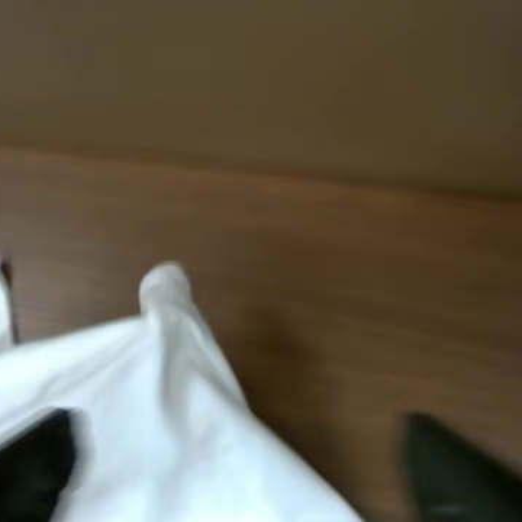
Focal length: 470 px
required lateral move for the white cloth at (184, 461):
Left.
wrist frame vert delta from the tool axis to the white cloth at (184, 461):
17.3 centimeters down.
fingertips to the white cloth at (184, 461) along approach axis:
14.8 centimeters.
